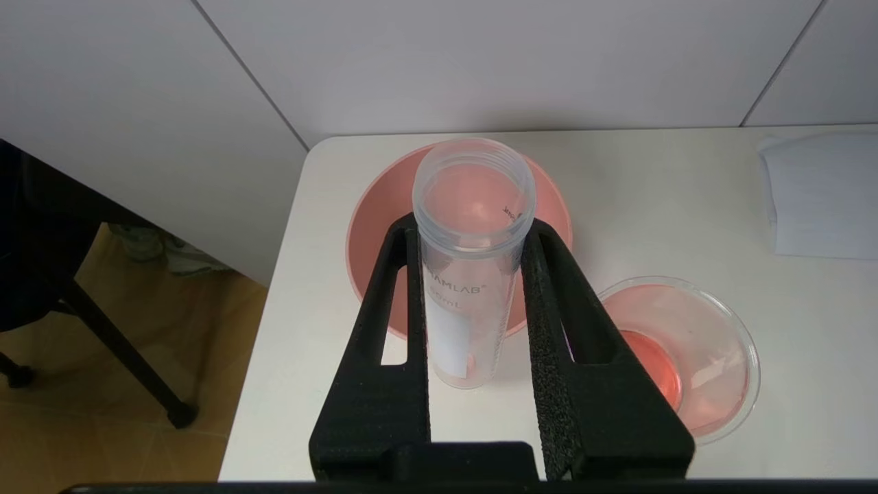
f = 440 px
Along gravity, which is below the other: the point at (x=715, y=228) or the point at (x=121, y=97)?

The point at (x=715, y=228) is lower.

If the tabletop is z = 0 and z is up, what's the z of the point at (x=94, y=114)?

It's 57 millimeters up.

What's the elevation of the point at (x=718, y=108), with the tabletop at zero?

Its height is 22 millimeters.

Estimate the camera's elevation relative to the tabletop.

The camera is at 337 millimeters.

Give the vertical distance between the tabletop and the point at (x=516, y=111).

It's 27 millimeters up.

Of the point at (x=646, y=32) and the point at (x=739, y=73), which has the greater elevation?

It's the point at (x=646, y=32).

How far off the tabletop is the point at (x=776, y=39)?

Its height is 89 millimeters.

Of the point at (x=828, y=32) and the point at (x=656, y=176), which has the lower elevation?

It's the point at (x=656, y=176).

